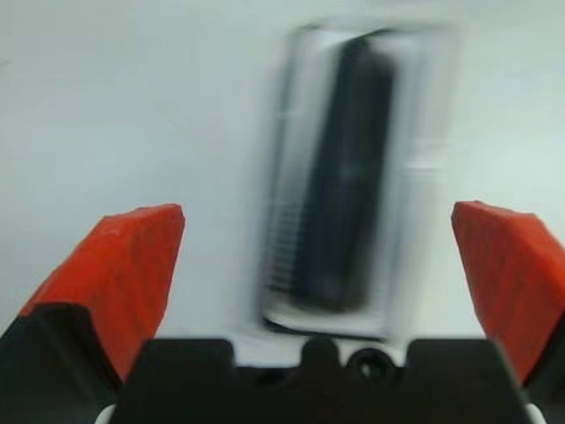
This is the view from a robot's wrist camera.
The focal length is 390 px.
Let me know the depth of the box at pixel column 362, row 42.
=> 5.0 in
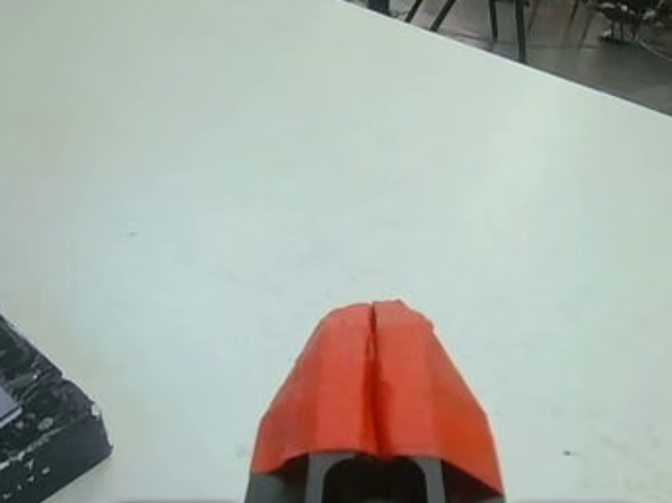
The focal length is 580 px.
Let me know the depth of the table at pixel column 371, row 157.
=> 16.5 in
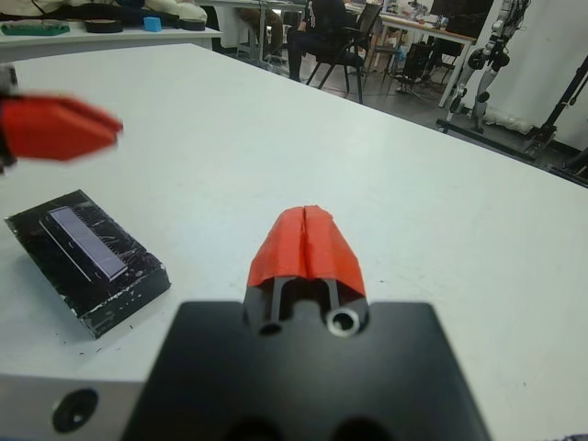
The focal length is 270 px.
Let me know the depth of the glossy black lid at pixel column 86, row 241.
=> 7.6 in
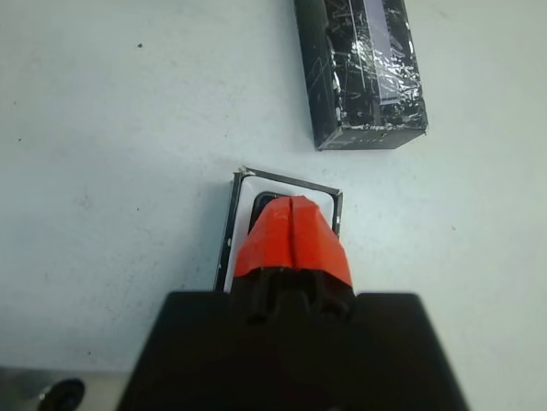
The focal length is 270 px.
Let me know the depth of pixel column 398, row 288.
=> 5.8 in
